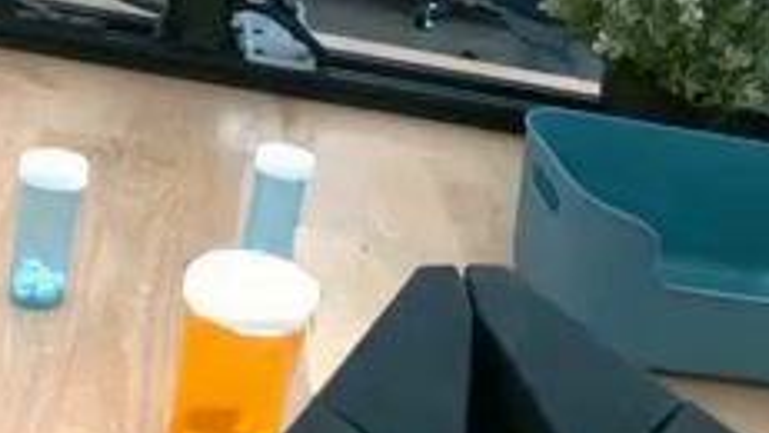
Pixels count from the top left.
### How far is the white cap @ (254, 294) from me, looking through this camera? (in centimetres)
About 35.4 cm

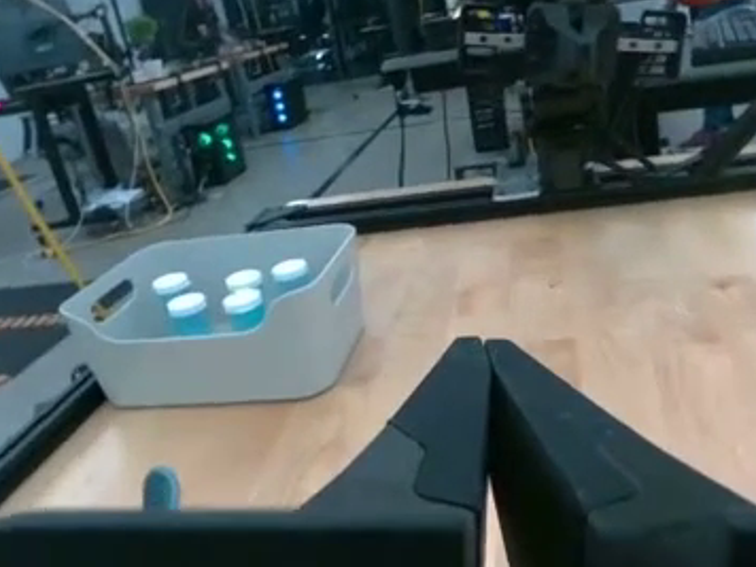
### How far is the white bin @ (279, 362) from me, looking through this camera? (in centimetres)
About 45.1 cm

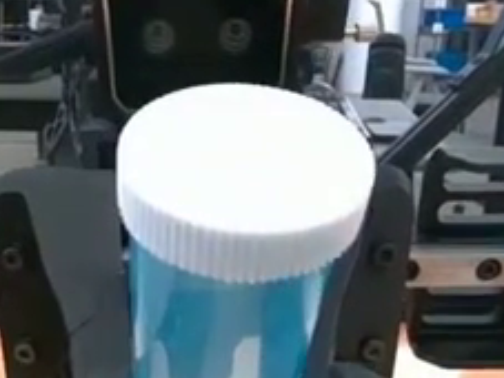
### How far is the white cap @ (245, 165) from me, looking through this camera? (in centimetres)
About 7.4 cm

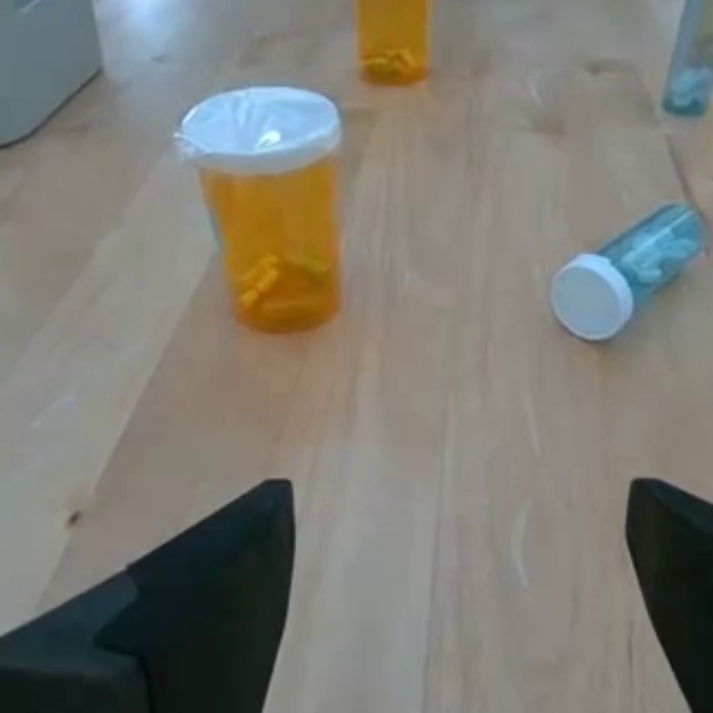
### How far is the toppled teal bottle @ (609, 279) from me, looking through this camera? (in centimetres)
About 21.4 cm

